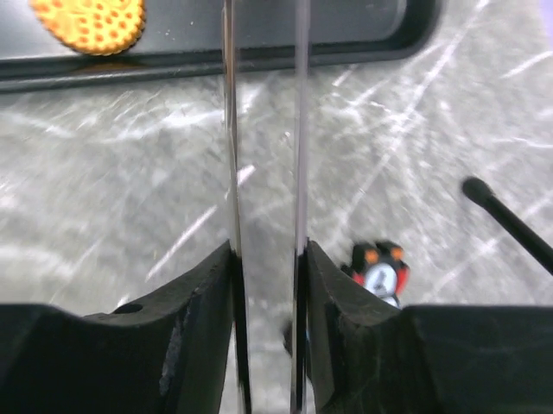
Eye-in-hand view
| est. distance the spot at pixel (x=355, y=144) to the round cookie at (x=88, y=21) | 17.5 centimetres |
| the round cookie at (x=88, y=21) camera distance | 15.8 centimetres |
| nearer item, the spot at pixel (x=377, y=117) vs the spot at pixel (x=167, y=53) | The spot at pixel (x=167, y=53) |
| how much farther the spot at pixel (x=496, y=173) is than the spot at pixel (x=92, y=309) | 11.6 centimetres |
| the spot at pixel (x=188, y=346) camera depth | 7.7 centimetres |
| depth of the spot at pixel (x=491, y=58) | 28.0 centimetres |
| distance camera to the spot at pixel (x=355, y=144) | 24.8 centimetres |
